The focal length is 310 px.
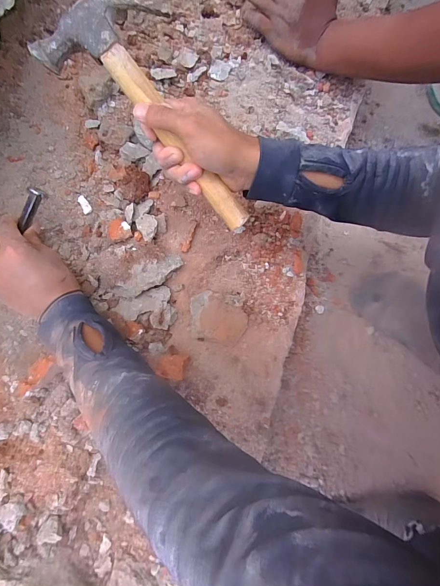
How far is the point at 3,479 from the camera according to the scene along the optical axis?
1.118 ft

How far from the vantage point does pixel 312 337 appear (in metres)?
0.508

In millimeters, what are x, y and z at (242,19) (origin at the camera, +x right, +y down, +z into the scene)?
(33, -429, 456)

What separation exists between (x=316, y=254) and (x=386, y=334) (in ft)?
0.523

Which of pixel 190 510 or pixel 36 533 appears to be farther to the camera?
pixel 36 533

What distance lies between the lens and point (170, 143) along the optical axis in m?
0.289

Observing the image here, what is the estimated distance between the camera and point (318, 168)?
292 mm

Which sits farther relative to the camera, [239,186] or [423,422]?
[423,422]

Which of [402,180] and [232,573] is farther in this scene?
[402,180]

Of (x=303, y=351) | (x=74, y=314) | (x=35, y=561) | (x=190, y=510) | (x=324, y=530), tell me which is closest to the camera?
(x=324, y=530)

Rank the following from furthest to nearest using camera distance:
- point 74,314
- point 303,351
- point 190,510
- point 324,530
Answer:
point 303,351 > point 74,314 > point 190,510 > point 324,530

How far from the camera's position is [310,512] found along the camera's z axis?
0.568 ft

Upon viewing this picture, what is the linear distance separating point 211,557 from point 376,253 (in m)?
0.490

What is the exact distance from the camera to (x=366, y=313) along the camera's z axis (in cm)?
51.5

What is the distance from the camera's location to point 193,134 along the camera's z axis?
26.1 cm

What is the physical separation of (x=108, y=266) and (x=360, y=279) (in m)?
0.393

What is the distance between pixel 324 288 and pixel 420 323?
13.8 centimetres

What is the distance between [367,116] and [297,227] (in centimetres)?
28.8

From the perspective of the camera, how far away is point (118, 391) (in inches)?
9.64

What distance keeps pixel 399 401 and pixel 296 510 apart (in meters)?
0.412

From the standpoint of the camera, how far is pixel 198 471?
0.649ft

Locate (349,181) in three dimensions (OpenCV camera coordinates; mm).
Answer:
(120, -108, 299)

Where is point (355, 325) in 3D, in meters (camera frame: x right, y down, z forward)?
(0.210, 0.046, 0.528)
